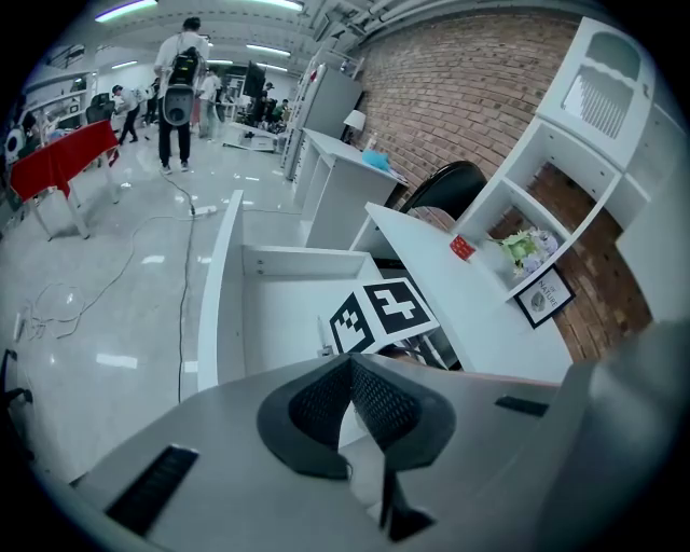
the surface at 347,273-to-surface at 252,143 depth gap: 1939 millimeters
which nearer the surface at 284,189 vs the surface at 238,312: the surface at 238,312
the surface at 306,367 vs the surface at 447,305 farther: the surface at 447,305
the surface at 306,367 to the surface at 347,273 straight line: 364 millimeters
the surface at 222,318 camera range: 119 millimeters
